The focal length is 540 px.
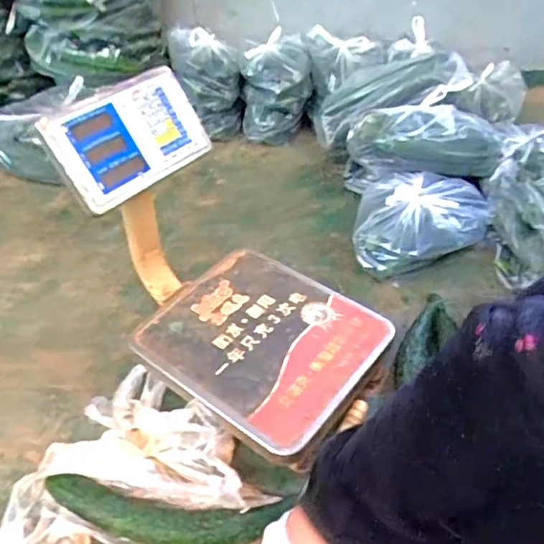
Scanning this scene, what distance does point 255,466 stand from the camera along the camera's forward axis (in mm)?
780

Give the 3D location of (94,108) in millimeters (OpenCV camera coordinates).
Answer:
(-247, -227, 757)

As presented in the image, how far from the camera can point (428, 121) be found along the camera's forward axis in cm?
112.3

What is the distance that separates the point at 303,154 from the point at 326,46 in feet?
0.864

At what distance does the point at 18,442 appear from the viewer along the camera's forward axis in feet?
2.721

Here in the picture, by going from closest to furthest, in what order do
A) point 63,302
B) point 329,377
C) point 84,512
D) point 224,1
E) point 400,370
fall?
point 84,512, point 329,377, point 400,370, point 63,302, point 224,1

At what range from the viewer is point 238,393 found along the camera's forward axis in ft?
2.566

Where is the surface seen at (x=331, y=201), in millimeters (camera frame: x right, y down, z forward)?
(139, -166, 1281)

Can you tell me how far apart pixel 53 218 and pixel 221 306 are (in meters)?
0.527

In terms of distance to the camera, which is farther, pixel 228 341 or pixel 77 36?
pixel 77 36

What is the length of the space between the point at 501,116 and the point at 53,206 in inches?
46.12

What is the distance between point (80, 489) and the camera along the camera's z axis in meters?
0.729

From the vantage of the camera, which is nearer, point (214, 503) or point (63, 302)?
point (214, 503)

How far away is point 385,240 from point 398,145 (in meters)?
0.211

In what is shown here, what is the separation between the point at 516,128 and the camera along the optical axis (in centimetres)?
137.6

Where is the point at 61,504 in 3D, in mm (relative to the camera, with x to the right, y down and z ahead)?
(-279, 308, 721)

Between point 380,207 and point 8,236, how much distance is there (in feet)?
2.532

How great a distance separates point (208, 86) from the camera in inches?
50.56

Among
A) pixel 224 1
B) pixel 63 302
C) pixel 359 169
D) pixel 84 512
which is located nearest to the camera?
pixel 84 512

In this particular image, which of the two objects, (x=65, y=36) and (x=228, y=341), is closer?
(x=228, y=341)

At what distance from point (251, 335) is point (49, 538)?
0.385m

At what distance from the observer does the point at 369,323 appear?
34.41 inches

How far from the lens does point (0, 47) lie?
1.380m
